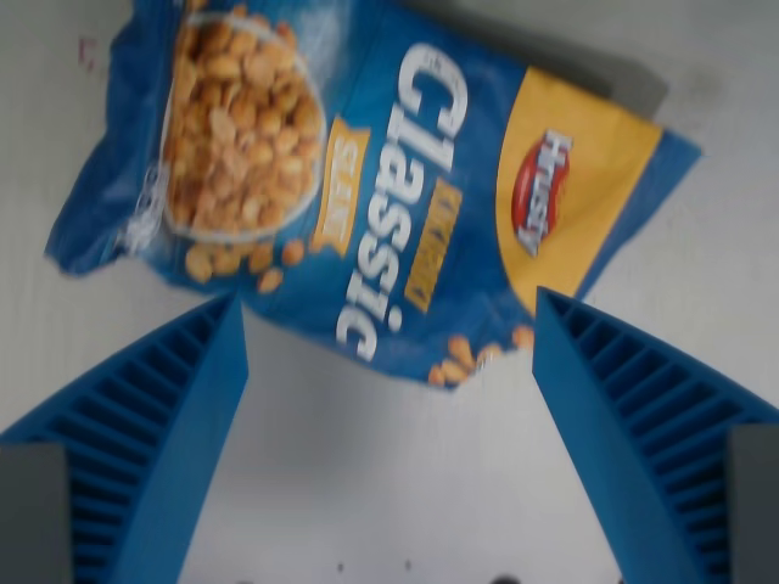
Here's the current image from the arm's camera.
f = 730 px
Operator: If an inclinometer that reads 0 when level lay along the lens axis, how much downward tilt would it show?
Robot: 68°
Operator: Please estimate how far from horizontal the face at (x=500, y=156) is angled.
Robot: 12°
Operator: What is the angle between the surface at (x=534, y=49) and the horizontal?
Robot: 0°
